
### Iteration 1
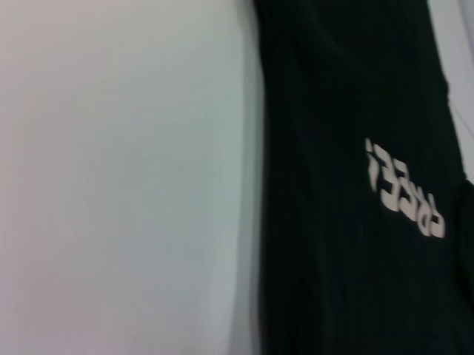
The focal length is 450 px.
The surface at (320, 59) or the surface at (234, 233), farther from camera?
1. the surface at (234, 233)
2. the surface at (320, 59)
2
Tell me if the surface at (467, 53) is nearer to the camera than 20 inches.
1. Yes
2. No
2
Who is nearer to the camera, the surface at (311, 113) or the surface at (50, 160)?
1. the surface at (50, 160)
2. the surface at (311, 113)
1
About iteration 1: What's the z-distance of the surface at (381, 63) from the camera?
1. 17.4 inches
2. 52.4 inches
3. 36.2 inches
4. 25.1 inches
1

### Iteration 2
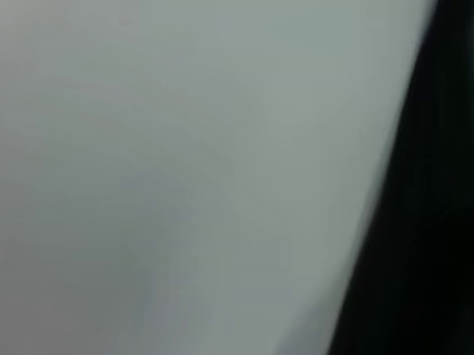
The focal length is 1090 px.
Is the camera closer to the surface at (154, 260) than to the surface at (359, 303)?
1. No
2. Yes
2

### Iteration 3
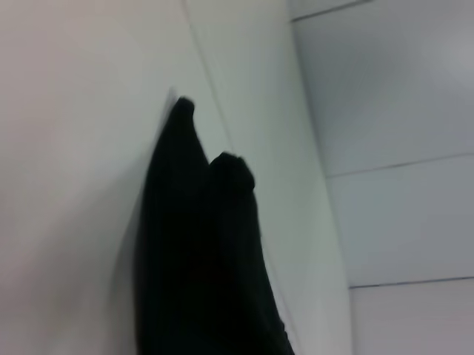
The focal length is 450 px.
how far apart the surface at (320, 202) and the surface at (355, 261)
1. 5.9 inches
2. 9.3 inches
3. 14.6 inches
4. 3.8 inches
3
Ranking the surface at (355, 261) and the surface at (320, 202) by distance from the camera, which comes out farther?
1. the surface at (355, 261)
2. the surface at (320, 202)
1
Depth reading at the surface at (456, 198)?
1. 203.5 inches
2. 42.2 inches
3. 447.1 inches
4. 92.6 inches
2
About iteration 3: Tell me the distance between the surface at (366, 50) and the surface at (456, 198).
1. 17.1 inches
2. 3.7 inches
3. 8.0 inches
1
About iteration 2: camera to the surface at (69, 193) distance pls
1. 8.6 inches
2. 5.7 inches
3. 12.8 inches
2
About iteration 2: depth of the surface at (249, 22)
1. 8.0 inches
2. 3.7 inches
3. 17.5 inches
1
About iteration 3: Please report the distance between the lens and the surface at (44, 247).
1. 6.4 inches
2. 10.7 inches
1
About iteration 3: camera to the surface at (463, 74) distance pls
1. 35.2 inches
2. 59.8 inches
1
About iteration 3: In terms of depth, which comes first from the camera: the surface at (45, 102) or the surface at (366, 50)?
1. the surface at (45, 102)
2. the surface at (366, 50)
1
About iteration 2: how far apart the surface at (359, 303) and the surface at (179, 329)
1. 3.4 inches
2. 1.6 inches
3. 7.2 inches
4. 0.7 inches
1
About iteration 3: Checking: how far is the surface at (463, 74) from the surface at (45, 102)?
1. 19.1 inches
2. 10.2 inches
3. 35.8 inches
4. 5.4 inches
3
